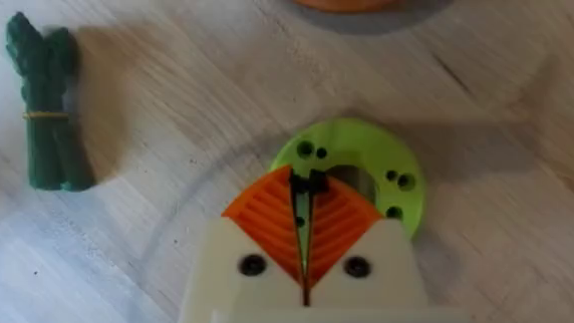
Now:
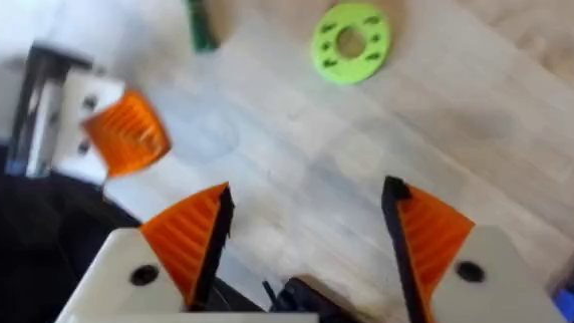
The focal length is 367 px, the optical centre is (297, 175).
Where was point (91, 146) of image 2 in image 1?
out of view
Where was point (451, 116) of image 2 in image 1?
out of view
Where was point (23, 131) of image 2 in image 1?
out of view
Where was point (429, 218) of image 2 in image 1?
on the gripper
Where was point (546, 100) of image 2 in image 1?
out of view
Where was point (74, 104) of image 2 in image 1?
out of view
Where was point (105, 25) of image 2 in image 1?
out of view
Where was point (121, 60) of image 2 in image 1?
out of view
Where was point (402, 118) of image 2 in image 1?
out of view
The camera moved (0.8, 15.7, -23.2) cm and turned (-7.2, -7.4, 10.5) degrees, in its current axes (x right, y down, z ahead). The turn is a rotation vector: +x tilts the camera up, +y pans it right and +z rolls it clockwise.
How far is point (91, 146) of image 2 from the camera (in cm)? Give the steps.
Same point in image 1: out of view, so can't triangulate
Depth: about 33.3 cm
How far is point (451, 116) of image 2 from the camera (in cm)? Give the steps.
Same point in image 1: out of view, so can't triangulate
Depth: about 46.2 cm
